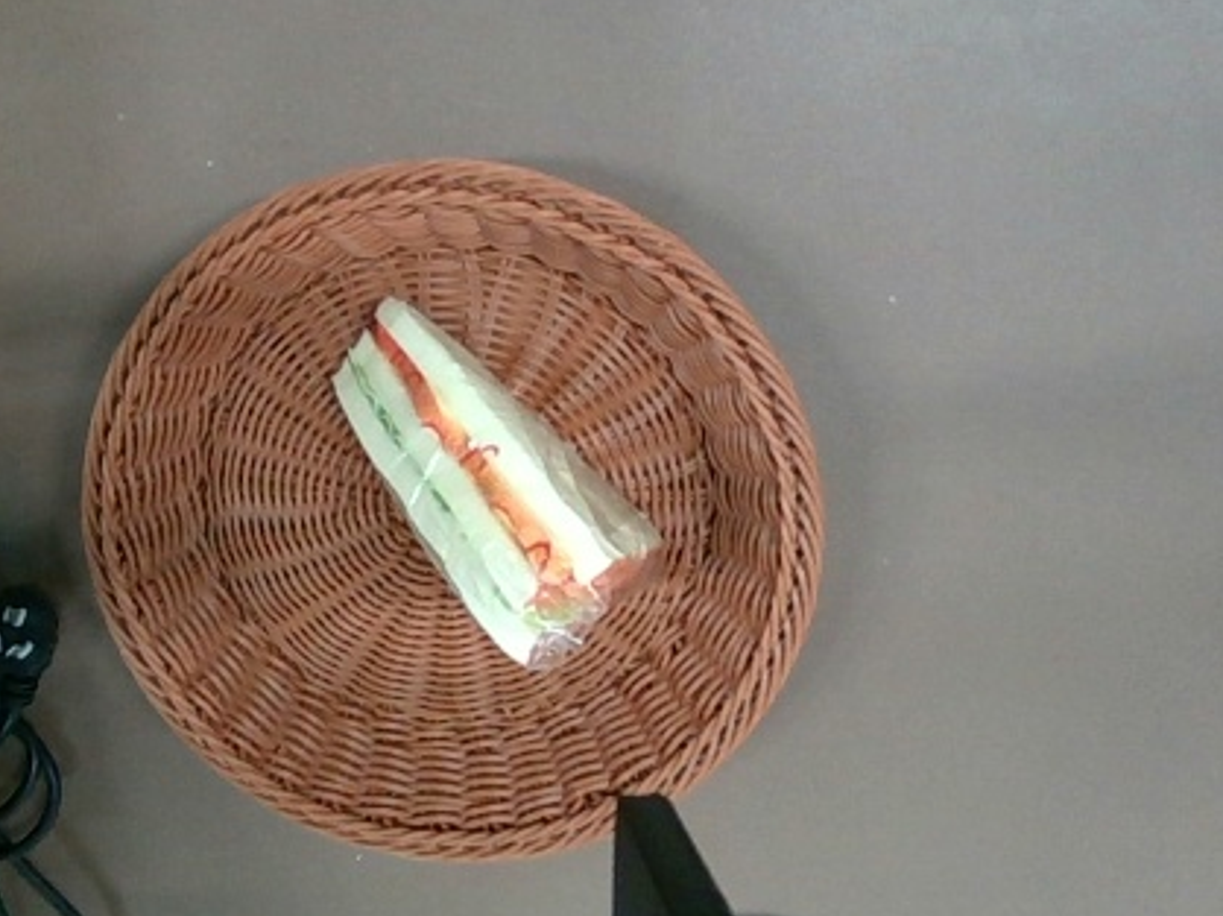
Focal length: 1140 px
To get the basket @ (212, 627) out of the picture by the shortest sideways route, do I slide it left or right?
Left
If a hook dragged the basket @ (212, 627) horizontally until it lined up with the picture's centre, would it move left or right?
Right
